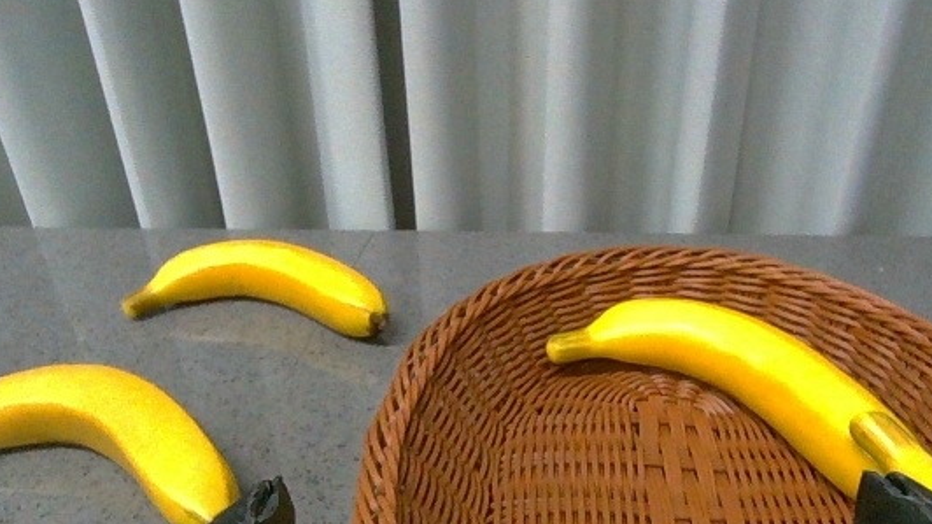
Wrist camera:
Suppose someone pokes the banana @ (x=100, y=407) so it slides right in the picture; does it go toward the centre or away from the centre of the frame?
1: away from the centre
2: toward the centre
2
Suppose a robot must pull the banana @ (x=100, y=407), not push it, so it ends up further off-centre in the image. Which side of the banana @ (x=100, y=407) should the gripper hold, left or right?
1: left
2: right
1
